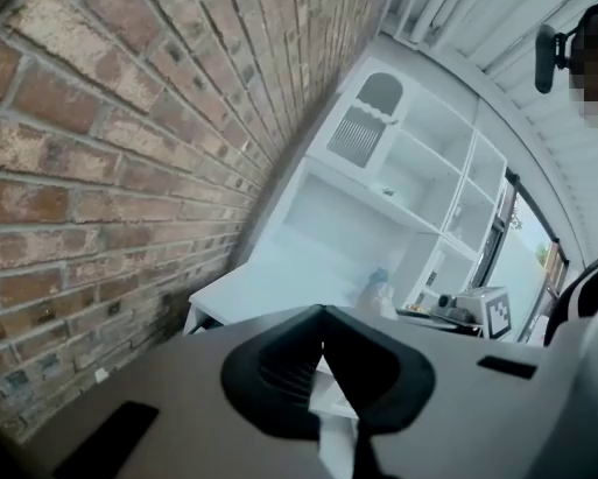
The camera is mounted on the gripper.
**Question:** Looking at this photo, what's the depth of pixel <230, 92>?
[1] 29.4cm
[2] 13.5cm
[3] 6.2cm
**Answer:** [1] 29.4cm

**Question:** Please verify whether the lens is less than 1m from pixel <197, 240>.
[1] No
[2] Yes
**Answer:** [2] Yes

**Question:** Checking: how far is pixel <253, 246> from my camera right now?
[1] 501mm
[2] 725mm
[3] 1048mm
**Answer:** [3] 1048mm

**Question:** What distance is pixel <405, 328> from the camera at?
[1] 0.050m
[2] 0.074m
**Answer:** [2] 0.074m

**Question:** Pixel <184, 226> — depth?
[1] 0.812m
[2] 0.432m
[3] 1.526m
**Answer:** [2] 0.432m

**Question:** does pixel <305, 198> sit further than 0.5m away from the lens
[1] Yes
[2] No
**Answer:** [1] Yes

